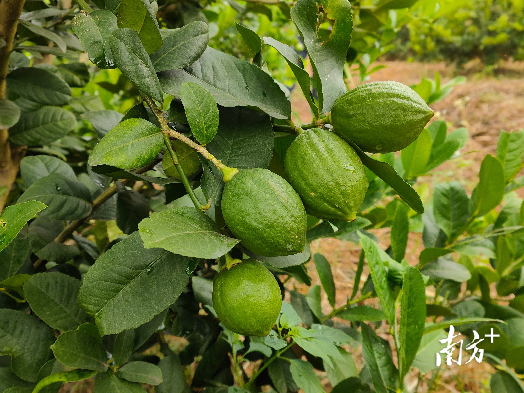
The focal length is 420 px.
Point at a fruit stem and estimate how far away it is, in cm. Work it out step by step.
Pixel: (188, 142)
Edge pixels: (143, 98), (231, 176)
Span in pixels = √((231 − 143)² + (176 − 98)²) = 118 px
Physical span ≈ 8.7 cm
Distance = focal length × physical span ÷ span in pixels = 420 × 8.7 ÷ 118 = 31.0 cm
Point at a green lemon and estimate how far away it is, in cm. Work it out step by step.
Pixel: (380, 116)
Edge pixels: (331, 117), (432, 115)
Span in pixels = √((432 − 331)² + (117 − 115)²) = 101 px
Physical span ≈ 7.4 cm
Distance = focal length × physical span ÷ span in pixels = 420 × 7.4 ÷ 101 = 30.8 cm
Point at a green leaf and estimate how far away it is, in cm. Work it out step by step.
Pixel: (230, 83)
Edge pixels: (160, 72), (290, 104)
Span in pixels = √((290 − 160)² + (104 − 72)²) = 134 px
Physical span ≈ 10.7 cm
Distance = focal length × physical span ÷ span in pixels = 420 × 10.7 ÷ 134 = 33.5 cm
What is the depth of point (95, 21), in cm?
30.7
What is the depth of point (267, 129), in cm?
33.9
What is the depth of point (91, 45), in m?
0.296
